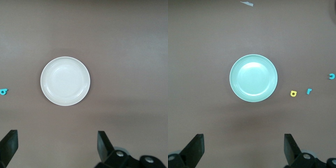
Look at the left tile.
- Do the fingers need to come up or go down in the wrist cam's view to aim at the beige plate located at (65, 81)?
[A] down
[B] up
- [B] up
- Would a 20 centimeters advance of the TCP along its approach vector fall short of the beige plate located at (65, 81)?
[A] No
[B] Yes
- [B] Yes
- What is the lateral distance, with direction, from the gripper tips to the beige plate located at (65, 81)? I need it in cm.
- right: 0.4 centimeters
